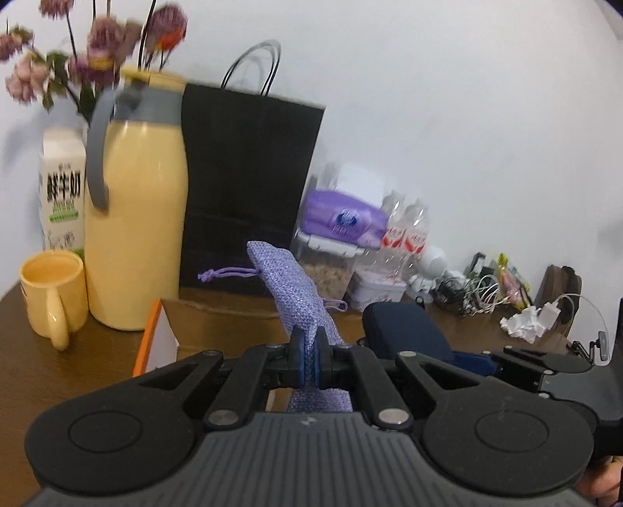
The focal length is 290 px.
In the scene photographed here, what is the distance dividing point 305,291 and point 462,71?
69.7 centimetres

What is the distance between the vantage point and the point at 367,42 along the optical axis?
461 mm

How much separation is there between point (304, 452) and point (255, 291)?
0.453 m

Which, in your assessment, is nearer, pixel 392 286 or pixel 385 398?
pixel 385 398

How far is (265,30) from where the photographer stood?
416mm

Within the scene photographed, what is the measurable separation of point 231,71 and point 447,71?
0.477 m

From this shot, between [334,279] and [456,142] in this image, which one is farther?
[456,142]

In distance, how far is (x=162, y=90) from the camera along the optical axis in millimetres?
250

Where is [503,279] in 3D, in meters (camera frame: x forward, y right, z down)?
(0.727, 0.574, 0.054)

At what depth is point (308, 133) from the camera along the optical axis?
410 mm

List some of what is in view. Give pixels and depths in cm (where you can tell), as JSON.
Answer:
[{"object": "brown wood-grain tabletop", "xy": [58, 374]}, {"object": "yellow mug", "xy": [53, 291]}, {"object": "lilac woven pouch", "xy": [296, 293], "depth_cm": 15.8}, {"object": "pale yellow jug", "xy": [136, 234], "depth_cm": 28.2}]

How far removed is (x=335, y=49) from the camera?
0.458 m

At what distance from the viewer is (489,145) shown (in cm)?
61.5

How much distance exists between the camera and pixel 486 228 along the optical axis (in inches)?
28.22

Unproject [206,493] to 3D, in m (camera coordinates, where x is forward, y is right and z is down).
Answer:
(0.036, -0.018, 0.040)

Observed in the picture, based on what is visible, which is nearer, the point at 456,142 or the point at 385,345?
the point at 385,345

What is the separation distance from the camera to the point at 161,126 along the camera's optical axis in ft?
0.879

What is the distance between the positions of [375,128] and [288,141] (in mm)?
230
